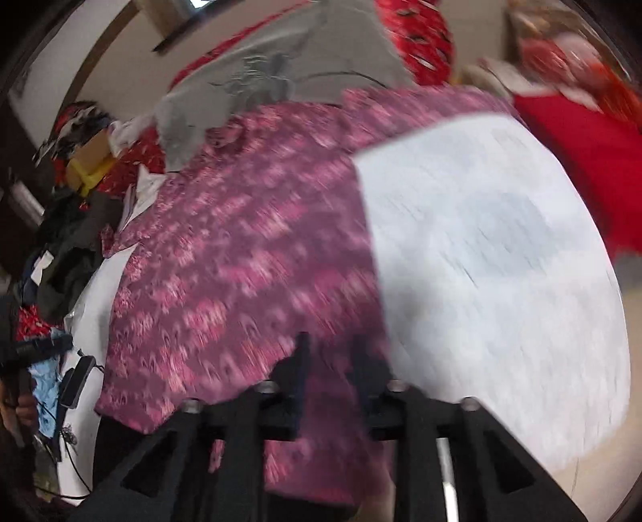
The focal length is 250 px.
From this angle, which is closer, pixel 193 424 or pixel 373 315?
pixel 193 424

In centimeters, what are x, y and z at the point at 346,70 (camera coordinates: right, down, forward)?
(4.2, -36.6, 33.7)

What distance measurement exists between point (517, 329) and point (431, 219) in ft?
0.387

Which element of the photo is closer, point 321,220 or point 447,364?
point 447,364

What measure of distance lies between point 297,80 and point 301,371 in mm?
485

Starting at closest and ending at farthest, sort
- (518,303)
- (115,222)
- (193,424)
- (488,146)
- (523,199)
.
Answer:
(193,424) → (518,303) → (523,199) → (488,146) → (115,222)

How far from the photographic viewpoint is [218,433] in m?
0.068

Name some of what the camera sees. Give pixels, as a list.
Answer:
- box (84, 160)

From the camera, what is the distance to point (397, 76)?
337 millimetres

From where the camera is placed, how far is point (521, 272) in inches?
5.76

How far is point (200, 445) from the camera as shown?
0.057m

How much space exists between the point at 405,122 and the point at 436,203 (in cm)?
18.5

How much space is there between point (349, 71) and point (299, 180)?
0.265 meters

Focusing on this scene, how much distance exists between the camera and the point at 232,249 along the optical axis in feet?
0.845

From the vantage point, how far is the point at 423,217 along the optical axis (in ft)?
0.668

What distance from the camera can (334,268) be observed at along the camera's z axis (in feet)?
0.683

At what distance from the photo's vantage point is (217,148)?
1.434 feet

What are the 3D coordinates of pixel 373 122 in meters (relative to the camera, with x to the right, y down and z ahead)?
(0.077, -0.230, 0.324)
